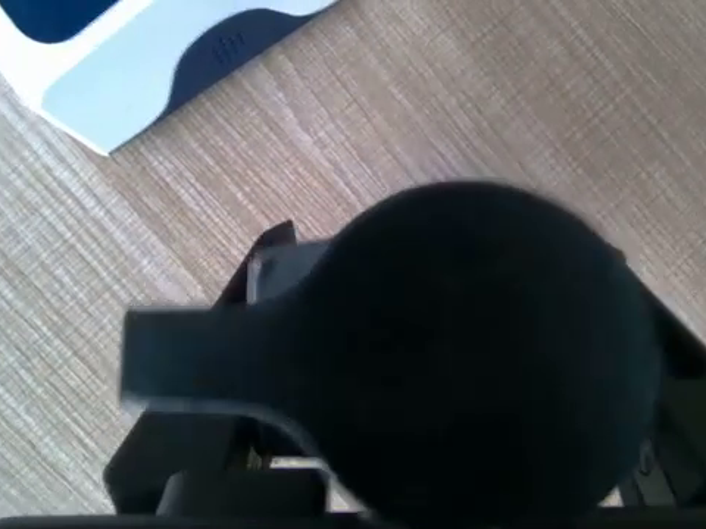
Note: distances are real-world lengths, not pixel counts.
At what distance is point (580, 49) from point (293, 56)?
91 millimetres

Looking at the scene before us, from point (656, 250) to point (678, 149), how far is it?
0.03 metres

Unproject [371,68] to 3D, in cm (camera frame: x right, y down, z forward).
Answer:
(0.6, -6.1, 14.8)

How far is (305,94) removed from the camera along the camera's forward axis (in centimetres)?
15.1

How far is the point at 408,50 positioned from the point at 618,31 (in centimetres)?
7.0

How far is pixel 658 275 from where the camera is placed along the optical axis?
151mm

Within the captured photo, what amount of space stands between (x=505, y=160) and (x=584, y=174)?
0.087ft

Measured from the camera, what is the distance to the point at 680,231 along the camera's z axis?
0.495 ft

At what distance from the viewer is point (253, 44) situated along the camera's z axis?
14.8 centimetres

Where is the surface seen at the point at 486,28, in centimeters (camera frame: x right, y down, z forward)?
(4.2, -7.5, 14.8)

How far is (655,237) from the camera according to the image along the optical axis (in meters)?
0.15

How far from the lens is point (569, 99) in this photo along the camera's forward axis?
149mm

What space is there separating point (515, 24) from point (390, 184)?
65 millimetres

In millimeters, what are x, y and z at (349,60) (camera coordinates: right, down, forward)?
(-1, -63, 148)

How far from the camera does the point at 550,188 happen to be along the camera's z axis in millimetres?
149

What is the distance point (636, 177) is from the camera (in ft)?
0.49

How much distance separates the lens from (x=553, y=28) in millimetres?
149
